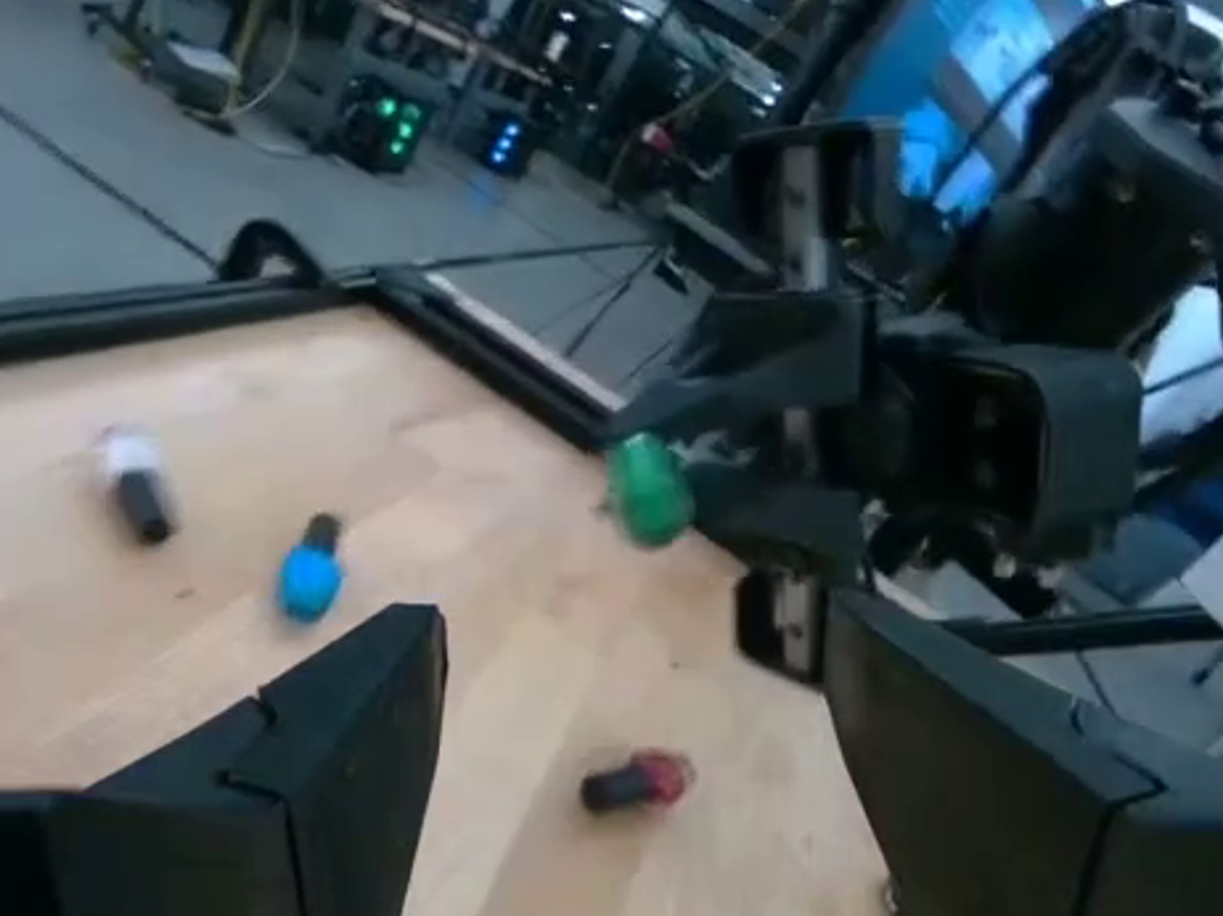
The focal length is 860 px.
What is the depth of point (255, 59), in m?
4.465
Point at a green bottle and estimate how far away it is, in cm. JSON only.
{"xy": [647, 477], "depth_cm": 20.7}
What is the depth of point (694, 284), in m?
1.260
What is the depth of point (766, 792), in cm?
41.4
